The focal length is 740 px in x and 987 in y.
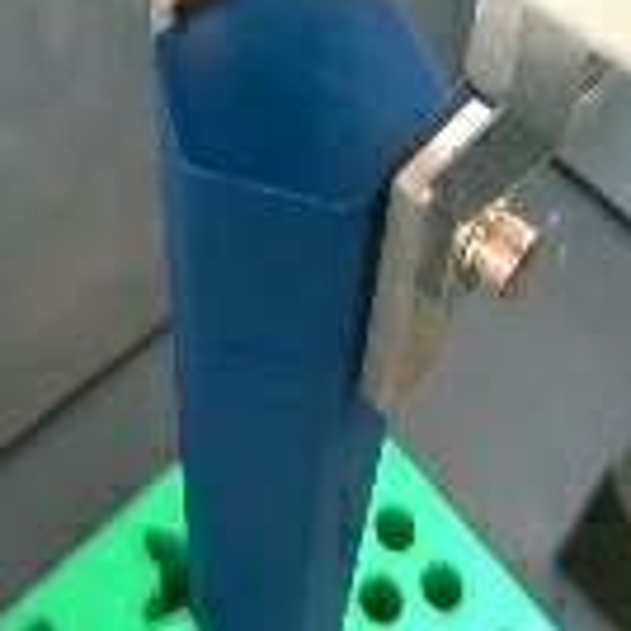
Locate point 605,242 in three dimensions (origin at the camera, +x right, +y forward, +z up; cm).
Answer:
(21.5, 57.6, 3.9)

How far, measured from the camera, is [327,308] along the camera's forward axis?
4.98 inches

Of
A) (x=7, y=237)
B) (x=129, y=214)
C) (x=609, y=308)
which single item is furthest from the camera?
(x=609, y=308)

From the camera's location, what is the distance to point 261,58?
0.445 feet

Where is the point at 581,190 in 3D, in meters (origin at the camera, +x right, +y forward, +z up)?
(0.206, 0.605, 0.071)

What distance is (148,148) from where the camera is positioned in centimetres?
46.8

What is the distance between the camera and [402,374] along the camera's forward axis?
13.2 cm

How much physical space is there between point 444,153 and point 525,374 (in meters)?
0.400

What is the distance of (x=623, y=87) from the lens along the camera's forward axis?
1.931ft

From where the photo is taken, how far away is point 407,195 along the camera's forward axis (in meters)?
0.116

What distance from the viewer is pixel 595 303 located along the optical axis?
540 mm

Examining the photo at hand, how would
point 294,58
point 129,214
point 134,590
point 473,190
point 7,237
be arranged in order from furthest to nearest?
1. point 129,214
2. point 7,237
3. point 134,590
4. point 294,58
5. point 473,190

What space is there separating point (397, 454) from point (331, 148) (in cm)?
28.0

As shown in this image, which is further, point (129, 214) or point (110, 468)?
point (129, 214)

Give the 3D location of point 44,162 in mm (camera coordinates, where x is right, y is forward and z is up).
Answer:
(-158, 427, 67)

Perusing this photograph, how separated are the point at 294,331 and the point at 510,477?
35.3 centimetres

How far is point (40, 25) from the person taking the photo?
42.7 cm

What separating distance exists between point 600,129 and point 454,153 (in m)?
0.528

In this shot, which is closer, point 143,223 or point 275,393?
point 275,393

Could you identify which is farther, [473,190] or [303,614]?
[303,614]

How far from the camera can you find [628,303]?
54.4cm

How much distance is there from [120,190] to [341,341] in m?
0.353

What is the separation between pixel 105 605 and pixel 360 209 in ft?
0.851
